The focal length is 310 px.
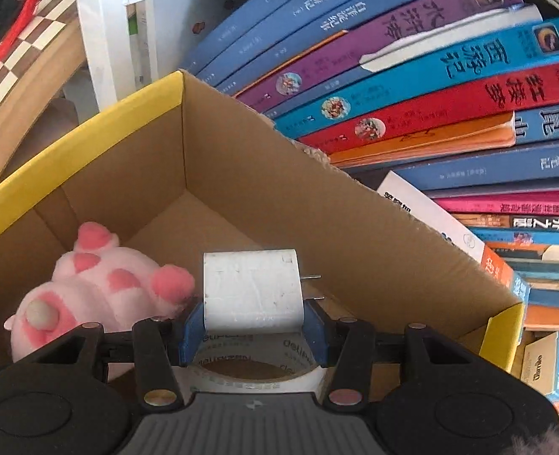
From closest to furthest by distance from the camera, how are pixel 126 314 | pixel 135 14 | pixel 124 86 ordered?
pixel 126 314, pixel 124 86, pixel 135 14

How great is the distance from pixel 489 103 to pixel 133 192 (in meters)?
0.23

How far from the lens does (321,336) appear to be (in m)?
0.11

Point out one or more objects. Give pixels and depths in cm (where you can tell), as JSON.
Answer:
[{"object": "books", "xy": [432, 89], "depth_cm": 15.7}, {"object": "tape roll", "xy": [259, 366]}, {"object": "white charger", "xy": [251, 288], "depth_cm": 14.6}, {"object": "open cardboard box", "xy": [259, 170], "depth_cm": 18.1}]

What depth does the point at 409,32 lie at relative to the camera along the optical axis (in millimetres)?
142

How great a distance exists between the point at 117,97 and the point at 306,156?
155mm

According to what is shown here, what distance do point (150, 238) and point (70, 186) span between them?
97 mm

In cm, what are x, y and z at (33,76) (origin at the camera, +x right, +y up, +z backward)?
(-20.6, 13.2, -18.3)

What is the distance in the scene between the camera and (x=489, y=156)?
15.7 centimetres

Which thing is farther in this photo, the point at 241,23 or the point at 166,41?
the point at 166,41

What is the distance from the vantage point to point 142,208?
0.22 meters

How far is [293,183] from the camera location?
0.17 metres

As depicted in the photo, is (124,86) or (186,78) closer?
(186,78)

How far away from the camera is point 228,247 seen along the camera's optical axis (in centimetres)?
24.3

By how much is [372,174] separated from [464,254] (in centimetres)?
10.0

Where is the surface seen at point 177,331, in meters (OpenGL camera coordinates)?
(-0.034, -0.036, -0.100)

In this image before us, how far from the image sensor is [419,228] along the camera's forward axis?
139 millimetres

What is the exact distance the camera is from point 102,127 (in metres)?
0.14
